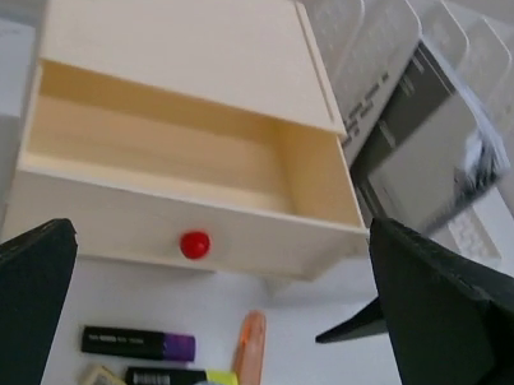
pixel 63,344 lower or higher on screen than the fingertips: lower
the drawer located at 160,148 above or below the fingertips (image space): above
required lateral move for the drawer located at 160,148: left
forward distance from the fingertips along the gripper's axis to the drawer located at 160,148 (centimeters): 17.7
